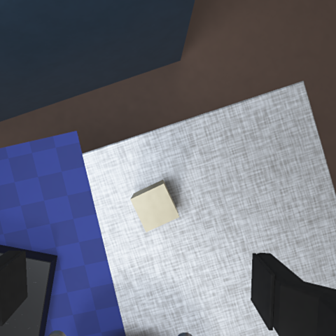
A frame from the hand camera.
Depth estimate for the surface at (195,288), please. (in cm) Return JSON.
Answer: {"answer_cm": 36.4}
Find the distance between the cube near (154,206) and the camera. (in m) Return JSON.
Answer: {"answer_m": 0.308}
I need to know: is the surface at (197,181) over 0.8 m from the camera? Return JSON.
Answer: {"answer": false}
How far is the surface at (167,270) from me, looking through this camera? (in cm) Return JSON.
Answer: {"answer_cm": 36.1}
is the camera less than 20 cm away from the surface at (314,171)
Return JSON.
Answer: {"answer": false}
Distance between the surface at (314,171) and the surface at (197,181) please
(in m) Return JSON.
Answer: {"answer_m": 0.158}
